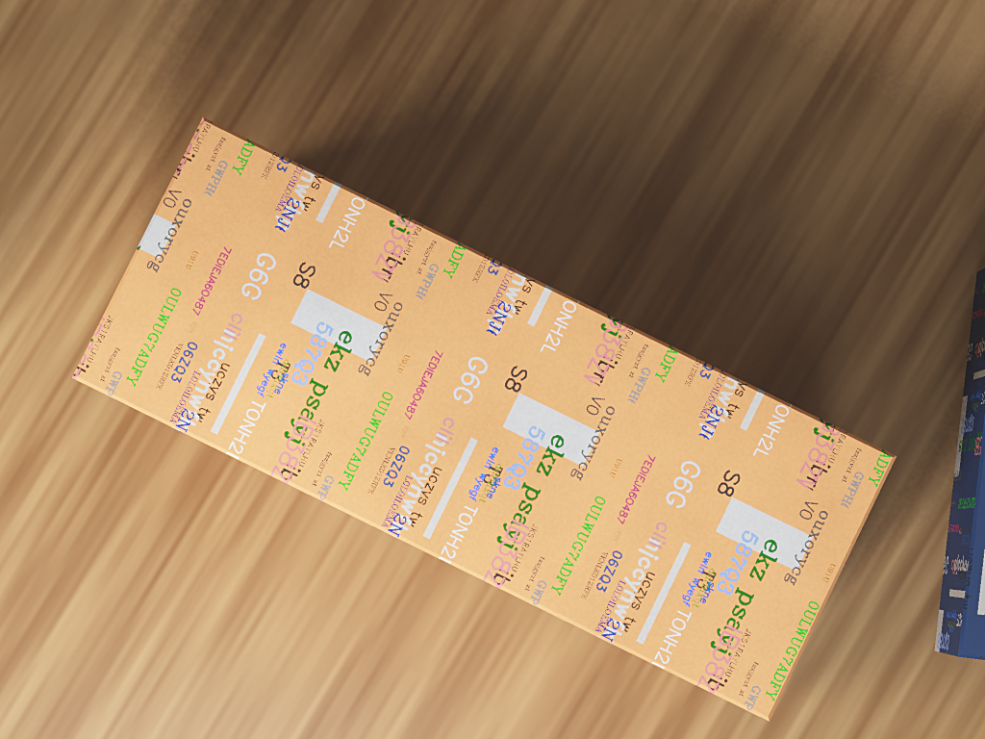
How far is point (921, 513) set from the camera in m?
0.672

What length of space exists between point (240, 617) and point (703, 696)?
0.404 ft

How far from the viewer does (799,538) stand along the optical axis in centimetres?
57.4

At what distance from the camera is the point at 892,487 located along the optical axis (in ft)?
2.205

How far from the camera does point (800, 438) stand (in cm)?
57.5

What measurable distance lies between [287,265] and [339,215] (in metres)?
0.016

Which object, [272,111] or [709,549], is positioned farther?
[272,111]

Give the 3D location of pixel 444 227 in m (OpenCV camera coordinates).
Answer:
(-0.013, -0.038, 0.676)

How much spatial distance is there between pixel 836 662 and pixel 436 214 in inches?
6.23

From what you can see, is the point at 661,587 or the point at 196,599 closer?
the point at 661,587

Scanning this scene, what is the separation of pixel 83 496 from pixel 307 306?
0.409 feet

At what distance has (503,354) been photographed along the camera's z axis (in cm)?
57.6

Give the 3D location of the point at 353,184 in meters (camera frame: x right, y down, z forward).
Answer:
(-0.037, -0.049, 0.677)

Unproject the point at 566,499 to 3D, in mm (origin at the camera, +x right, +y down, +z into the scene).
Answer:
(17, 29, 574)

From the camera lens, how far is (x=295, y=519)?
26.43 inches

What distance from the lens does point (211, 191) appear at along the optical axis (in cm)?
57.9

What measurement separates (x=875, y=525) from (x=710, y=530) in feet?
0.363

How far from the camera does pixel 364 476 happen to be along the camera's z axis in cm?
57.4

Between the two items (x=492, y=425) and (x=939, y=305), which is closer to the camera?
(x=492, y=425)

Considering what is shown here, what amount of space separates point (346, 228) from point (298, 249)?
0.47 inches

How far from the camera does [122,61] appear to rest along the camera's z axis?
0.679m
